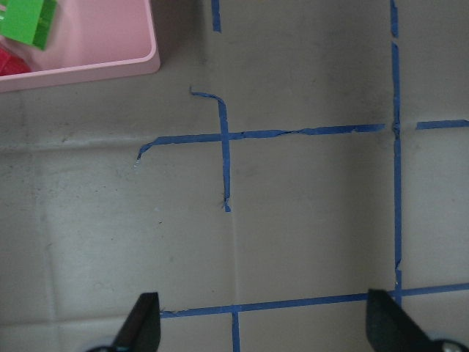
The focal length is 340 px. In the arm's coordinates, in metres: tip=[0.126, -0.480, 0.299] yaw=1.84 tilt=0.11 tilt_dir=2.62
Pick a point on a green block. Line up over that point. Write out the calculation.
Green block: pixel (26, 18)
Spot straight below the gripper: (228, 211)
Offset right in the image: about -0.227 m
Offset up in the image: about 0.235 m
Image right, in the arm's axes = (cos(yaw), sin(yaw)) = (cos(1.84), sin(1.84)) = (-0.266, 0.964)
Image up, in the arm's axes = (-sin(yaw), cos(yaw)) = (-0.964, -0.266)
Move = offset right * image right + offset up * image up = -0.227 * (-0.266, 0.964) + 0.235 * (-0.964, -0.266) = (-0.166, -0.281) m
Goal = tip + move = (0.126, -0.480) + (-0.166, -0.281) = (-0.040, -0.761) m
Length of the move = sqrt((-0.166)^2 + (-0.281)^2) = 0.326 m
Already lined up (within 0.02 m)? 0.326 >= 0.02, so no
